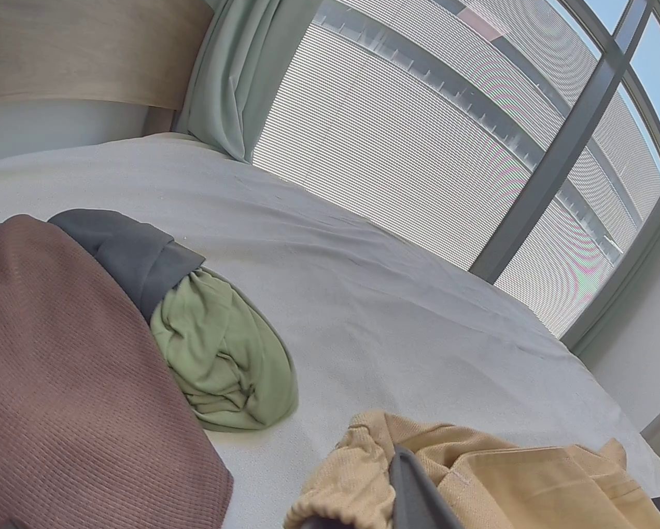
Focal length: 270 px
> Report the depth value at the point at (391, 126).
About 105.4cm
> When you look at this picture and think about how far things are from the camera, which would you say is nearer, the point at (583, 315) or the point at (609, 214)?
The point at (609, 214)
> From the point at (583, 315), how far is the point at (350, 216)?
About 174.2cm
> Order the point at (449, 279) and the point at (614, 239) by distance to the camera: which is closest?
The point at (449, 279)
